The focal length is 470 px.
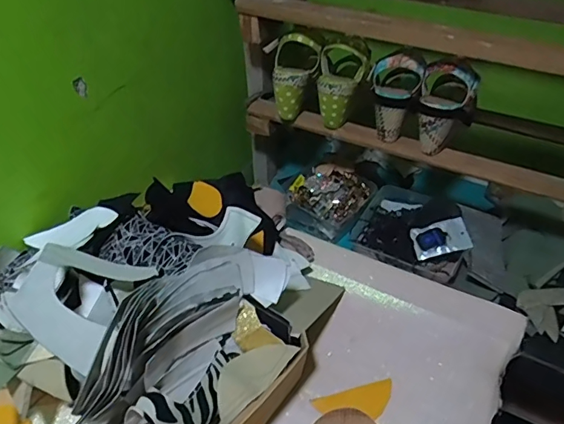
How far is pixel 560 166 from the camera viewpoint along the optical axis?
868 millimetres

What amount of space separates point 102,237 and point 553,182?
0.646 meters

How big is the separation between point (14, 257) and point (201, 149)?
42.6 cm

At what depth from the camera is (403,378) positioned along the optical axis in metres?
0.623

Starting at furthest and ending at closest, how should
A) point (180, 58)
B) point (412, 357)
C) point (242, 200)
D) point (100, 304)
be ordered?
1. point (180, 58)
2. point (242, 200)
3. point (412, 357)
4. point (100, 304)

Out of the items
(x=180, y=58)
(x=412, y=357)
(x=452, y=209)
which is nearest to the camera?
(x=412, y=357)

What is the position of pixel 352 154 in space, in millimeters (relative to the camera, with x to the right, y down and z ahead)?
(170, -138, 1139)

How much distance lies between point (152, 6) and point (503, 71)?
0.575 m

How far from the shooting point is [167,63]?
31.31 inches

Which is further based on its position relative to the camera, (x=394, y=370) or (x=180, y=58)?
(x=180, y=58)

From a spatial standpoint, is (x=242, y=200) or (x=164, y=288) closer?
(x=164, y=288)

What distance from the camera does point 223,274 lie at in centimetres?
53.8

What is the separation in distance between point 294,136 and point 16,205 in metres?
0.592

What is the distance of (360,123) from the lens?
84.1cm

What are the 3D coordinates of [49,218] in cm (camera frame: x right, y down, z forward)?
(-31.3, 0.9, 63.6)

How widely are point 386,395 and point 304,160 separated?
1.933 ft

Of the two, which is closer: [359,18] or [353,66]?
[359,18]

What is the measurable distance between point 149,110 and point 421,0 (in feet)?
1.532

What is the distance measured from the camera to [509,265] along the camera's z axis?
0.880 m

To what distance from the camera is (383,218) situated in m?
0.933

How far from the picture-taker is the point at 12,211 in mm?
599

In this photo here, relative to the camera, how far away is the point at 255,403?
0.511 meters

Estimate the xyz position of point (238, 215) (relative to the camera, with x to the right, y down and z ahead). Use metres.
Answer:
(-0.053, 0.004, 0.570)
